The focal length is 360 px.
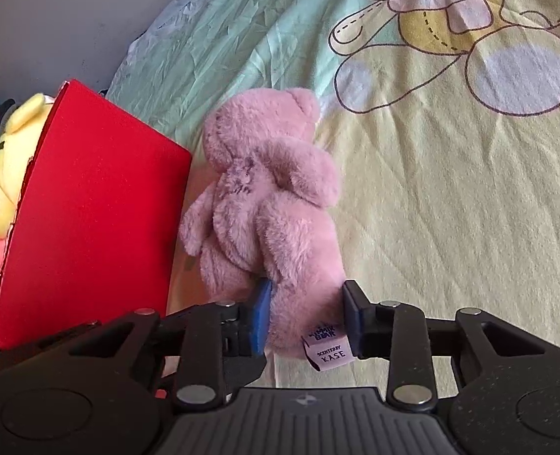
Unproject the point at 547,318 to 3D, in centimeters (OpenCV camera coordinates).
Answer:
(10.4, 3.8, 11.4)

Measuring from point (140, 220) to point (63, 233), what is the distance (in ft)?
0.214

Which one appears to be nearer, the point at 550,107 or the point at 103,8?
the point at 550,107

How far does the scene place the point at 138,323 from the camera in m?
0.086

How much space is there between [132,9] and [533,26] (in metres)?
0.667

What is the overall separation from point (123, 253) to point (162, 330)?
0.588ft

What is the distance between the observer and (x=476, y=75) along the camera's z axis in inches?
6.51

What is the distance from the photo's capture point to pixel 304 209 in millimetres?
145

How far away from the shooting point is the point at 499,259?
0.445 feet

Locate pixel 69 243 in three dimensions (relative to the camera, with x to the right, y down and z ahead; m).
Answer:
(-0.138, 0.013, 0.214)

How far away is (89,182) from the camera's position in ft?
0.762

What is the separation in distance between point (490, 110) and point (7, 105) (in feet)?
3.372

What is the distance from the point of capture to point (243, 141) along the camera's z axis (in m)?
0.189

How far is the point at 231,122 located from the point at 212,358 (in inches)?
5.80

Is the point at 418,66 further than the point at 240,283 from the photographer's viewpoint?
Yes

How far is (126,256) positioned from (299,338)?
0.168 m

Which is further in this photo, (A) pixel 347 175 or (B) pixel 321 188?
(A) pixel 347 175

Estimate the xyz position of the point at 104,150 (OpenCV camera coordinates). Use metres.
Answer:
(-0.129, -0.054, 0.244)

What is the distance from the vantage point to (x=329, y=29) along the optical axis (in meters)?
0.246

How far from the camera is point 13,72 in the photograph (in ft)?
2.457

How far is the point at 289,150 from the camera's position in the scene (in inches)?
5.89

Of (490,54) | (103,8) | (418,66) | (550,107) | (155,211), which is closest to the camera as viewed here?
(550,107)

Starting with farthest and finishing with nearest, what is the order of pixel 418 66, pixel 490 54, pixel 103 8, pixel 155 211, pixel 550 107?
pixel 103 8 > pixel 155 211 > pixel 418 66 > pixel 490 54 > pixel 550 107
